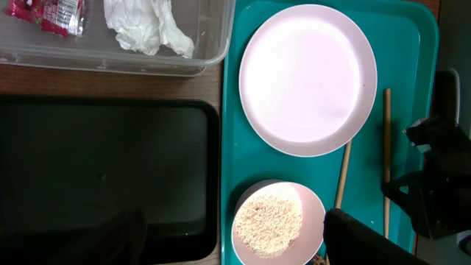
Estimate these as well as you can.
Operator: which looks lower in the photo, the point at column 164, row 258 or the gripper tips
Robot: The point at column 164, row 258
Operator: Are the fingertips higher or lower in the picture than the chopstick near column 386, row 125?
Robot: Lower
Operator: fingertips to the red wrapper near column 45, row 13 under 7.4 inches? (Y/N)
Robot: N
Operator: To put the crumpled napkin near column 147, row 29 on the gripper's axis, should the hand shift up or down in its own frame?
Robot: Up
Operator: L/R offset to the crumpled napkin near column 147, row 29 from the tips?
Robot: Left: 3.5 inches
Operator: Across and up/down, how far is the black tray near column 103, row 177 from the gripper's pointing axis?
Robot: Left: 6.2 inches, down: 3.9 inches
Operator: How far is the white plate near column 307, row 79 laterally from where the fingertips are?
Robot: Right: 3.7 inches
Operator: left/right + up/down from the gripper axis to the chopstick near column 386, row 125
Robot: Right: 8.6 inches, down: 2.8 inches
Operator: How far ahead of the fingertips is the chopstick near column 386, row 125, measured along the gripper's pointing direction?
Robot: 9.7 inches
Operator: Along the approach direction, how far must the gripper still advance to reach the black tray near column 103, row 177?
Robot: 6.3 inches
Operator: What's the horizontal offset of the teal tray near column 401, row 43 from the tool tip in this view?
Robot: Right: 9.3 inches
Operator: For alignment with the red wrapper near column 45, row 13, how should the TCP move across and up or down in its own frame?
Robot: Left: 7.1 inches, up: 3.0 inches
